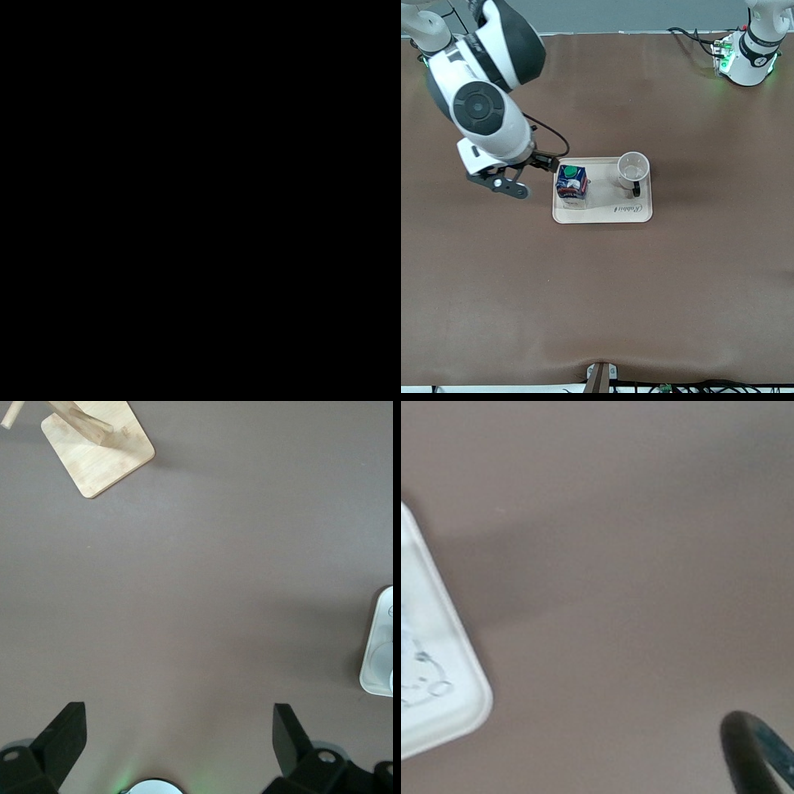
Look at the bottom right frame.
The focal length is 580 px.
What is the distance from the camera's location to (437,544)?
1.399ft

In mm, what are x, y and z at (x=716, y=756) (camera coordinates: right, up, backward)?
(111, -151, -563)

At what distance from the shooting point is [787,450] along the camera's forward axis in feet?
1.555

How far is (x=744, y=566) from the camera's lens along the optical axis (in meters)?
0.500

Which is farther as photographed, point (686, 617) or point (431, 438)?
point (686, 617)

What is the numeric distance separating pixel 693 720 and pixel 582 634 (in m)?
0.142

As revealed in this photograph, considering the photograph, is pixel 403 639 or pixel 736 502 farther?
pixel 736 502

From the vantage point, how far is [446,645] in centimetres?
45.0

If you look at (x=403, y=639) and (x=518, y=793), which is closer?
(x=403, y=639)

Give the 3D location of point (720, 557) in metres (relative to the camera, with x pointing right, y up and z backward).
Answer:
(0.099, 0.033, -0.491)

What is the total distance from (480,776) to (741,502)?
324mm

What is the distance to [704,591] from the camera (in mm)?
498

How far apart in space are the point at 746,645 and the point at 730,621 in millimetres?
29

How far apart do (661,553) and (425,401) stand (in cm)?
21.6

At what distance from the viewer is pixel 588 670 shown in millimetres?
496

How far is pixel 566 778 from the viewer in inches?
20.81

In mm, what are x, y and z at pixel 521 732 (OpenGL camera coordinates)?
(-67, -119, -501)

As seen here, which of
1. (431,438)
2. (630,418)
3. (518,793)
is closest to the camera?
(431,438)

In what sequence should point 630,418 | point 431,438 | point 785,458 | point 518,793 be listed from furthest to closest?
point 518,793 > point 785,458 > point 630,418 > point 431,438

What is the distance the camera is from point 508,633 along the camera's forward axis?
466 mm

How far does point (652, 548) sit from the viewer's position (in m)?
0.473

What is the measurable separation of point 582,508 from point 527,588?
7.6 centimetres

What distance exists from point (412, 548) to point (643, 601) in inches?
7.61
